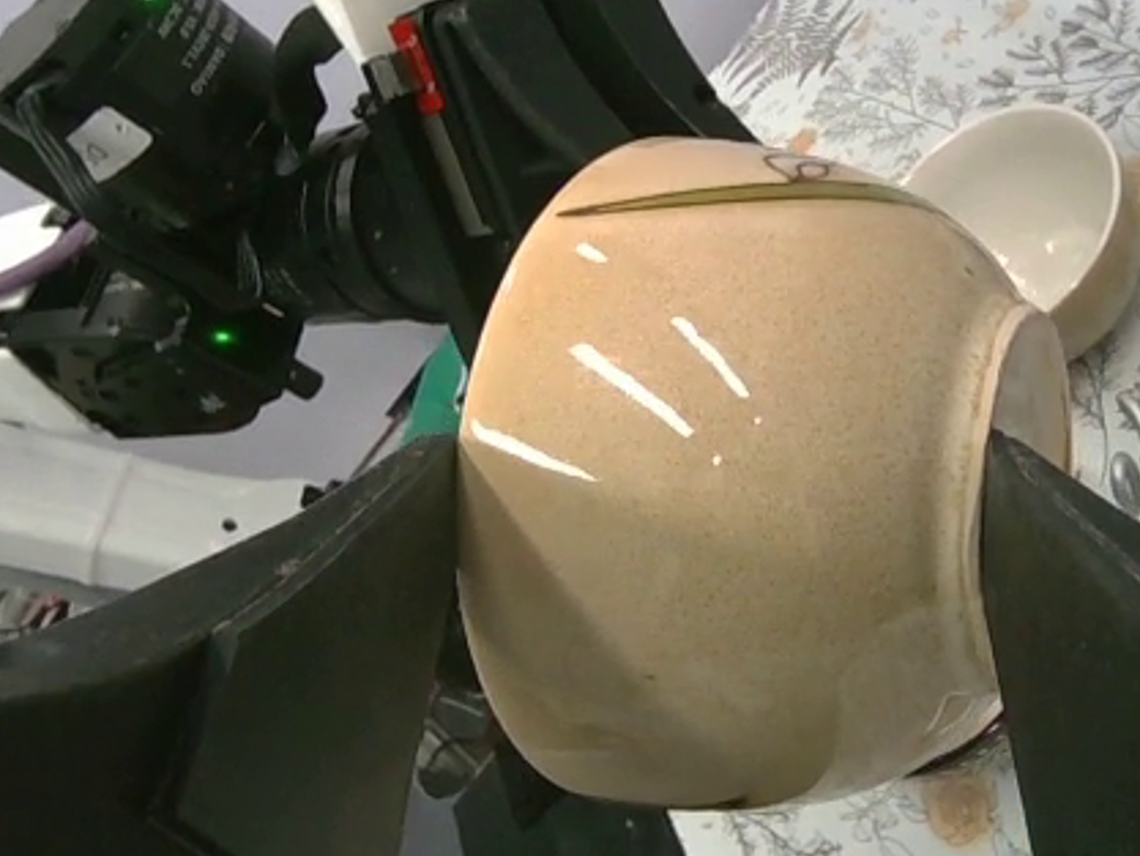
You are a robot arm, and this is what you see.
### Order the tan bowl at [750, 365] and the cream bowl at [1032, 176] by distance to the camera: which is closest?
the tan bowl

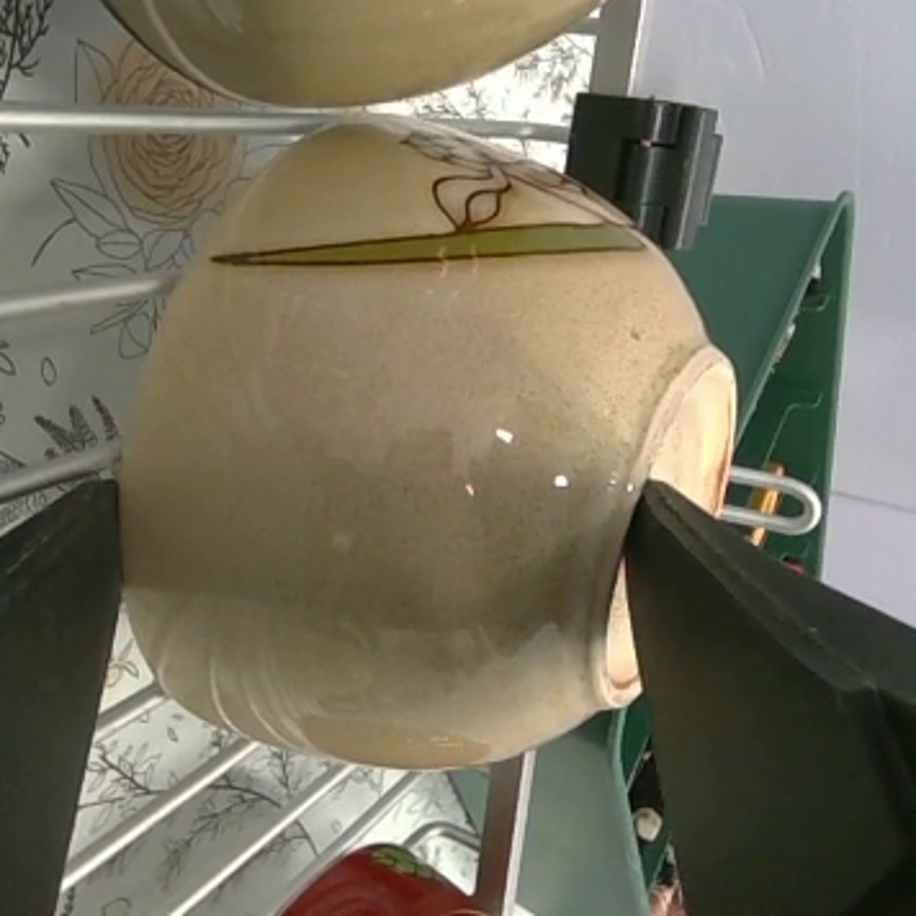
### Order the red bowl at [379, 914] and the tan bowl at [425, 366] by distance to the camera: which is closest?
the tan bowl

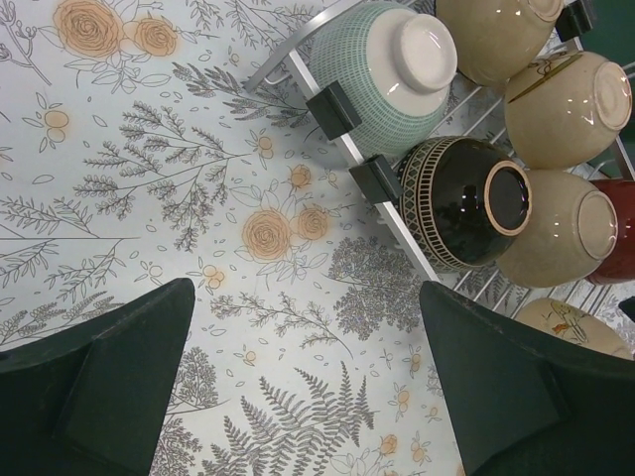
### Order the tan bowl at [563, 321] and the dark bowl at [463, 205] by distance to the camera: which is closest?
the dark bowl

